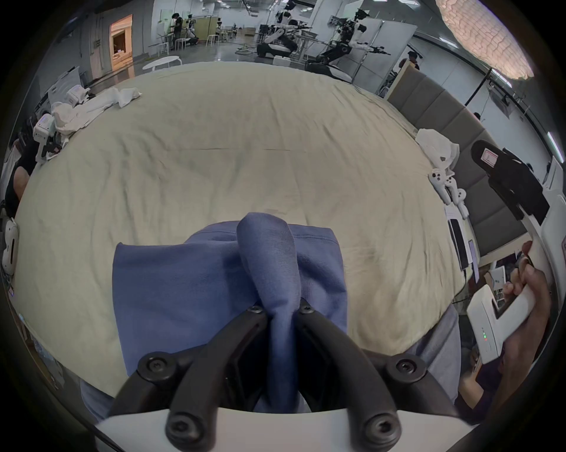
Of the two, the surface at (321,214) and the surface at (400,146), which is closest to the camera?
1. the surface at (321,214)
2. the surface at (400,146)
1.

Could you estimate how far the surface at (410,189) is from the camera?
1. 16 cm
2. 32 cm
2.

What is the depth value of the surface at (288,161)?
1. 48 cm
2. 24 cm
2.

